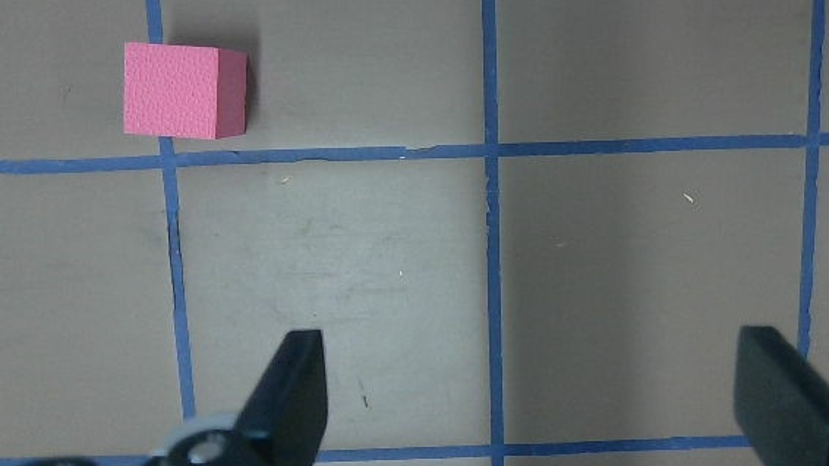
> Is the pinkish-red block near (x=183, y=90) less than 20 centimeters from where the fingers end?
nope
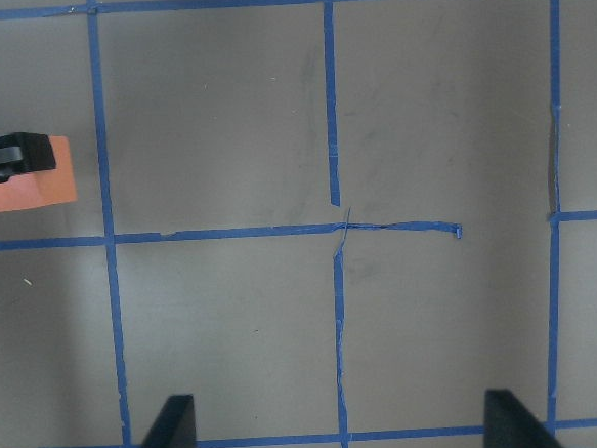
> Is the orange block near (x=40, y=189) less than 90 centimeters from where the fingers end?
yep
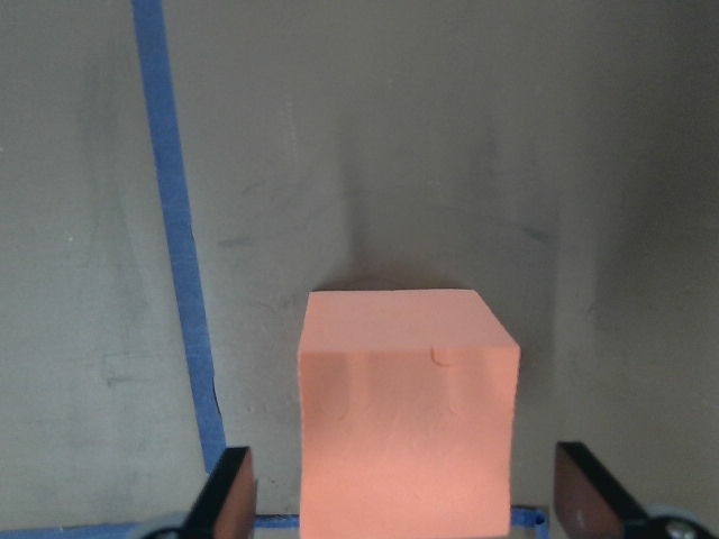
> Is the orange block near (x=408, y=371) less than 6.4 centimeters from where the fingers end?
yep
